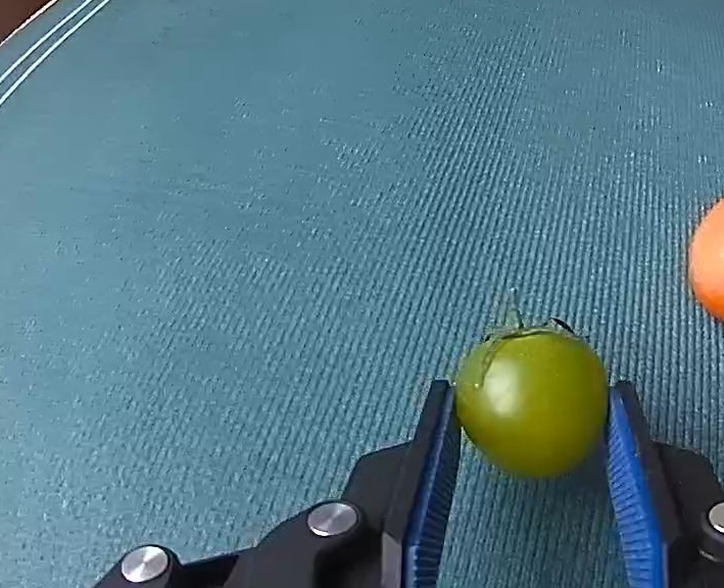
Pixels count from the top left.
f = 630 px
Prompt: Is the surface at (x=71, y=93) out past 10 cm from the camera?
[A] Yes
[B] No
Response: [A]

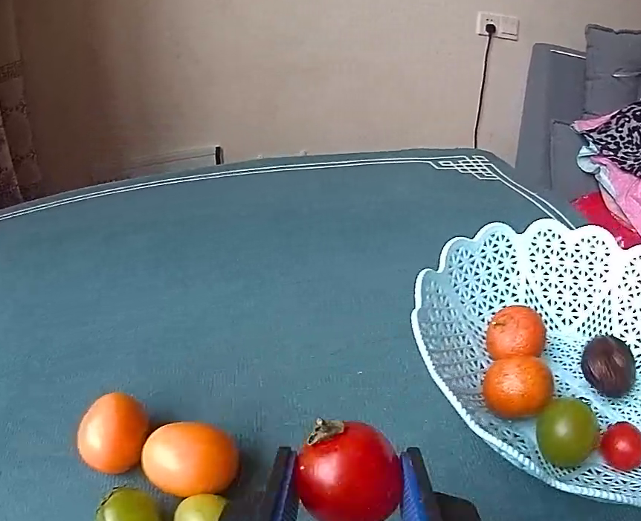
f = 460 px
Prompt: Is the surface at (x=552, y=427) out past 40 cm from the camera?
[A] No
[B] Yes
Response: [A]

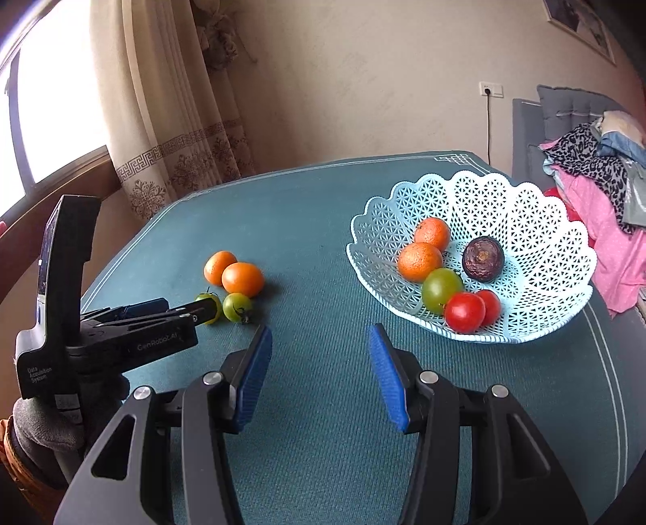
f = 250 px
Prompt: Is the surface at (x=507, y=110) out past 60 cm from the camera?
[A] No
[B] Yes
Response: [B]

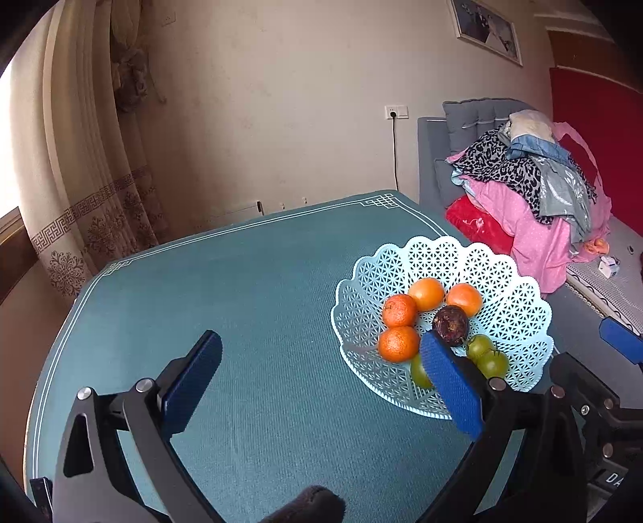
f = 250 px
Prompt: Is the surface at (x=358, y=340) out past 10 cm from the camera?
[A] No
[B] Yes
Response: [B]

